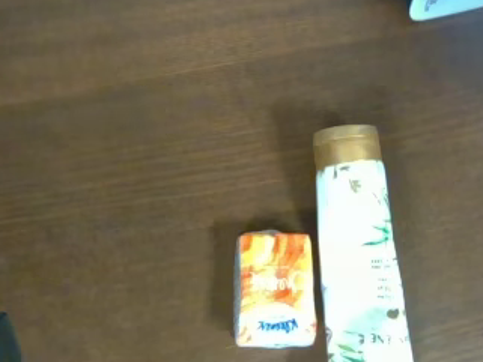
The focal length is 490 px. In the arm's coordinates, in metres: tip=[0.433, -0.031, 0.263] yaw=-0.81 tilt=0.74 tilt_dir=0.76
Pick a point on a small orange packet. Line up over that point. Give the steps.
Small orange packet: pixel (277, 323)
Spot straight below the gripper: (261, 316)
Error right in the picture ≈ 0.011 m
Error up in the picture ≈ -0.004 m
Picture right, in the arm's axes = (cos(yaw), sin(yaw)) = (cos(-0.81), sin(-0.81)) = (0.689, -0.724)
Picture up, in the arm's axes = (-sin(yaw), cos(yaw)) = (0.724, 0.689)
Move = error right * picture right + error up * picture up = 0.011 * (0.689, -0.724) + (-0.004) * (0.724, 0.689) = (0.005, -0.011) m
Target = tip + move = (0.433, -0.031) + (0.005, -0.011) = (0.438, -0.042) m
Distance to move = sqrt(0.005^2 + (-0.011)^2) = 0.012 m
Lined up before the move (within 0.02 m)? 0.012 < 0.02, so yes
